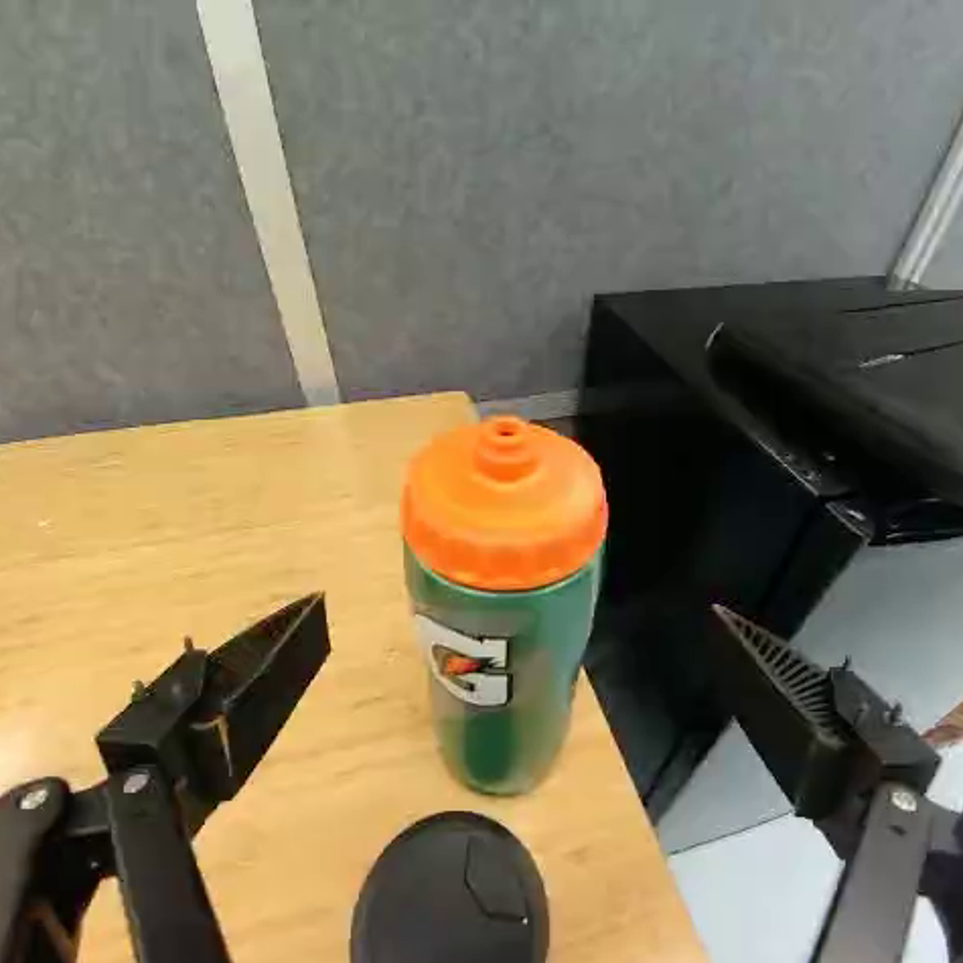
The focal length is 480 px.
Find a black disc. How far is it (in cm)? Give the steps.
Position in the image: (453, 901)
Endpoints: (361, 891), (544, 891)
Size in pixels = 544 - 361 = 183 px
True size ~ 8.5 cm
Depth = focal length * true size / size in pixels = 480 * 8.5 / 183 = 22.3 cm
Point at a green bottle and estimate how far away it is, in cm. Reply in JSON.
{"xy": [507, 698], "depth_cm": 17.6}
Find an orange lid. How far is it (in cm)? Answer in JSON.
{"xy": [507, 505], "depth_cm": 13.4}
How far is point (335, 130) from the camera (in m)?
0.41
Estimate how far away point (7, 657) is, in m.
0.30
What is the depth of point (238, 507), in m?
0.42
